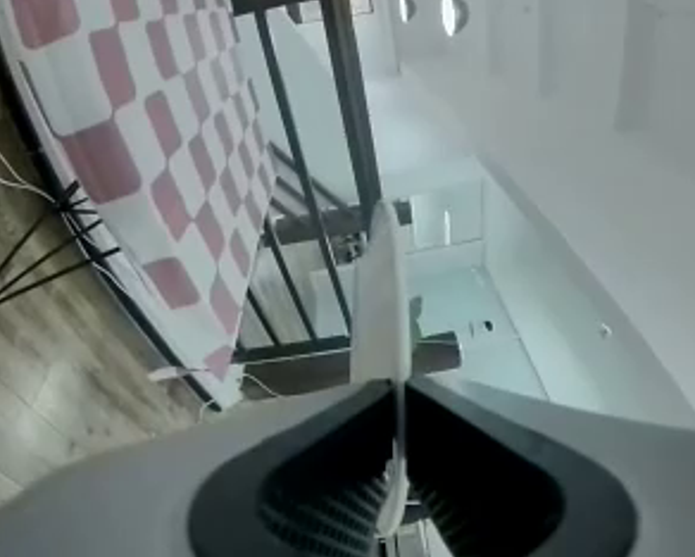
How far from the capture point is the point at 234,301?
0.643 m

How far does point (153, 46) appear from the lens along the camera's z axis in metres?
0.432

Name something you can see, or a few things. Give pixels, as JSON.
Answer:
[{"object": "plate", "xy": [377, 296]}]

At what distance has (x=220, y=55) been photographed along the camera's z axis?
0.675 metres

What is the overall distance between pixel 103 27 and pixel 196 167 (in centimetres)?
26.3

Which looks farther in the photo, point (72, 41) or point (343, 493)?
point (72, 41)

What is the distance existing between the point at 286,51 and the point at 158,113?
2.393m

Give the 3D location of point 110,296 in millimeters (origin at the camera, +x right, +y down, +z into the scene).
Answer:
(-949, 98, 1341)

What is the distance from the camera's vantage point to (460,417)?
0.283 ft

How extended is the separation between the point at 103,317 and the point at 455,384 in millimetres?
1540

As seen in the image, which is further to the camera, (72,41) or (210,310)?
(210,310)

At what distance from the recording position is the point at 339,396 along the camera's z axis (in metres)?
0.104

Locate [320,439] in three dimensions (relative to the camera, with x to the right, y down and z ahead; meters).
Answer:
(-0.007, 0.038, 0.084)

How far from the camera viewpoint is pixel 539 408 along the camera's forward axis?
83 millimetres

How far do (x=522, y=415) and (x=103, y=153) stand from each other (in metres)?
0.469

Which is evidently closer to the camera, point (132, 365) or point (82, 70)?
point (82, 70)

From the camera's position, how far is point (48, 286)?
3.459ft

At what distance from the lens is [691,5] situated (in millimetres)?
1623
